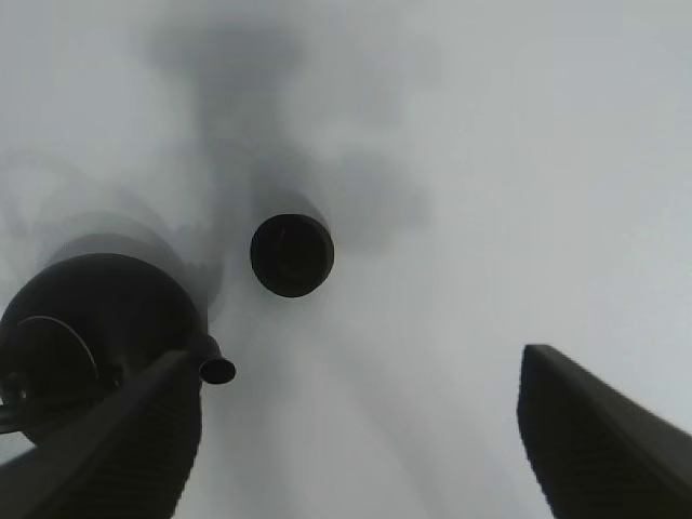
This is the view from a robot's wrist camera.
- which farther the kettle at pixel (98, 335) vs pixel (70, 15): pixel (70, 15)
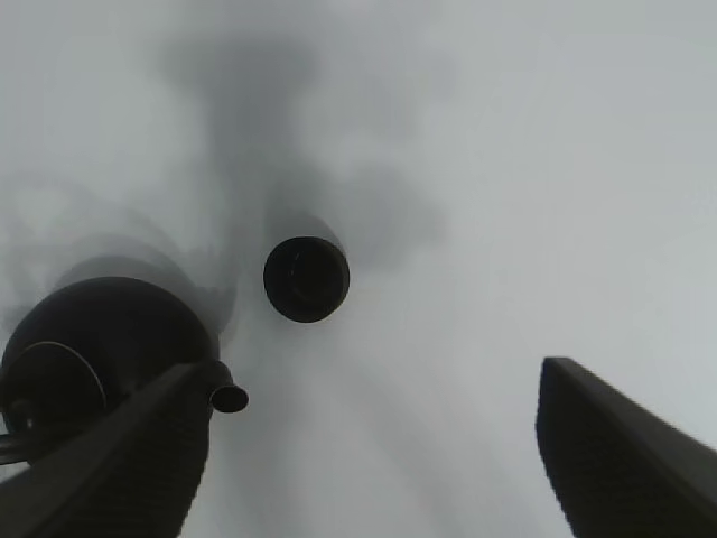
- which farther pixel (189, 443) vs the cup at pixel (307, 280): the cup at pixel (307, 280)
